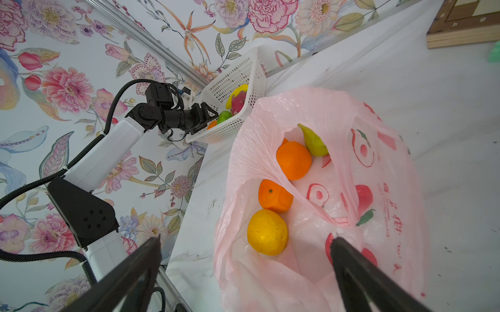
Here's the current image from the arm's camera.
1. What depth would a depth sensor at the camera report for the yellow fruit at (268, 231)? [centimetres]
Roughly 32.9 centimeters.
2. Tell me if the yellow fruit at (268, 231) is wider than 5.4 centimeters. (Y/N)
Y.
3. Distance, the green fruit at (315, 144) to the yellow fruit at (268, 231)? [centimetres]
Roughly 17.8 centimeters.
